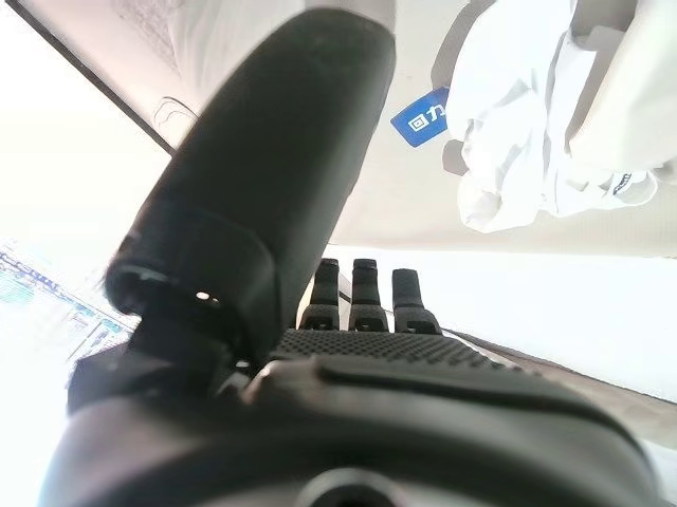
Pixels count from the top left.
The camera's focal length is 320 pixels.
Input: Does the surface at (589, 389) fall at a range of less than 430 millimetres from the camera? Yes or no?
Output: No
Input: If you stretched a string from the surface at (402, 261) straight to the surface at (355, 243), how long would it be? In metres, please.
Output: Approx. 0.137 metres
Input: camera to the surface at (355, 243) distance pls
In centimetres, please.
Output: Approx. 85.7 centimetres
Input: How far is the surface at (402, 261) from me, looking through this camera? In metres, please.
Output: Approx. 0.780 metres
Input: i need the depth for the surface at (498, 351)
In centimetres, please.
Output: Approx. 86.1 centimetres
